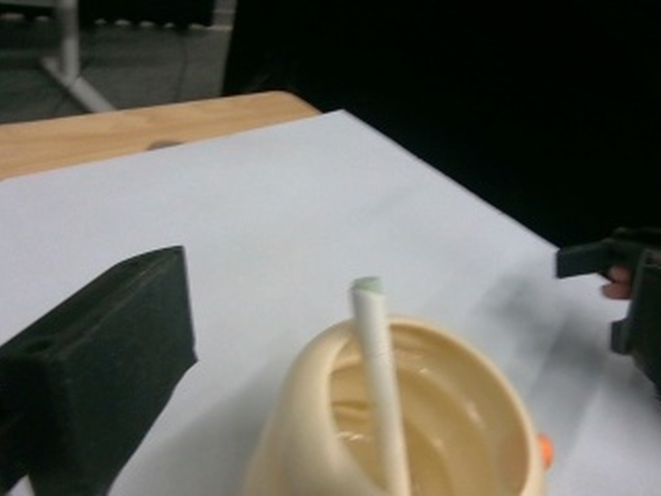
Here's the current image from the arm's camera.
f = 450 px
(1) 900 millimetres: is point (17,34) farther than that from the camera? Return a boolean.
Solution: True
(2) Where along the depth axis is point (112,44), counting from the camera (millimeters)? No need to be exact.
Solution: 2023
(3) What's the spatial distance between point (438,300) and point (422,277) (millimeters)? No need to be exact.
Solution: 26
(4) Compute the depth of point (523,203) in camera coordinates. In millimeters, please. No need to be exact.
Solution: 1019
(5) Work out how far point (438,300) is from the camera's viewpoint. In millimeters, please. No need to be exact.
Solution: 362
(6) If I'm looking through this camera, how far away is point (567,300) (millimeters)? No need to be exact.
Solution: 418
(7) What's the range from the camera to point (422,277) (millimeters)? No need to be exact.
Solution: 379
